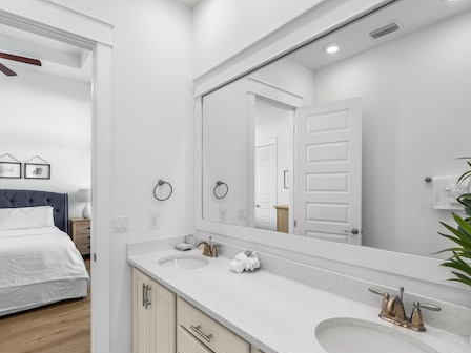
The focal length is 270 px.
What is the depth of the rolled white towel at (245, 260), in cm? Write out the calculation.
Endpoints: (230, 262), (260, 262)
Real size ≈ 17.6 cm
Apparent size = 260 - 230 = 30 px
Depth = focal length · real size / apparent size = 270 · 17.6 / 30 = 158.4 cm
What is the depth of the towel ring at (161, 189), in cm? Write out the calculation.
Endpoints: (163, 179), (163, 201)
Real size ≈ 16.8 cm
Apparent size = 201 - 179 = 22 px
Depth = focal length · real size / apparent size = 270 · 16.8 / 22 = 206.2 cm
